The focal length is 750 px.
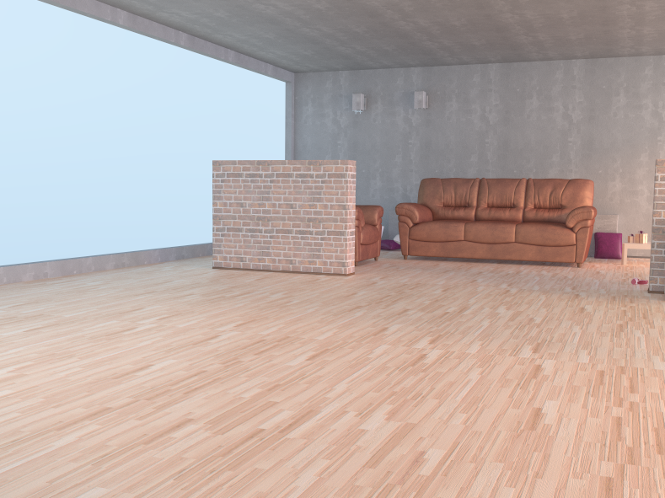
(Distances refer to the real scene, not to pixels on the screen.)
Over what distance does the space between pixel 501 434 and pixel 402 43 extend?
6892mm

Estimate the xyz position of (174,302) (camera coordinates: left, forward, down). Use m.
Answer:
(1.08, 5.12, 0.36)

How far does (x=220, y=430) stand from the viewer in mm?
2381

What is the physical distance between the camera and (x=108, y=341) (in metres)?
3.76

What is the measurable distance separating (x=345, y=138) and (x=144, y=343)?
7289 millimetres

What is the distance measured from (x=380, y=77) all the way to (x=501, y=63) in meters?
1.65

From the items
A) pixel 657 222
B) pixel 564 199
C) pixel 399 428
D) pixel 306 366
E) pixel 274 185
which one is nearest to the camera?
pixel 399 428

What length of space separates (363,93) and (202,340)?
725cm

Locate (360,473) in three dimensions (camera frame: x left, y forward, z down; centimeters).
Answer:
(-8, 202, 61)

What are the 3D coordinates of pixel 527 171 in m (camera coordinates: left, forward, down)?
(-2.54, 9.74, -1.01)

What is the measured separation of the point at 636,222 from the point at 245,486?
27.7 ft

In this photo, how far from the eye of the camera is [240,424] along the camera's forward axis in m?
2.44

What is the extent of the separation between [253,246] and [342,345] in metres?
3.57

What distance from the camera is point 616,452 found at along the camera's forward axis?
87.1 inches

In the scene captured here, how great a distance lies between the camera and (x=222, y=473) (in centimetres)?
201

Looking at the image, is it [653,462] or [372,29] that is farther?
[372,29]

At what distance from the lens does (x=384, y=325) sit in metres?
4.30

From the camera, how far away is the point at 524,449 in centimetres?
223

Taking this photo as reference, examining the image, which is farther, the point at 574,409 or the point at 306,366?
the point at 306,366

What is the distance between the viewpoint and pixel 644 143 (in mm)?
9201

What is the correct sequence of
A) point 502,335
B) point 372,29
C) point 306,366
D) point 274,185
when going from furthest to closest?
point 372,29 → point 274,185 → point 502,335 → point 306,366

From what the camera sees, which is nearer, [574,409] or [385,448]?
[385,448]

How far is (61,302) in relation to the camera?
16.5 feet
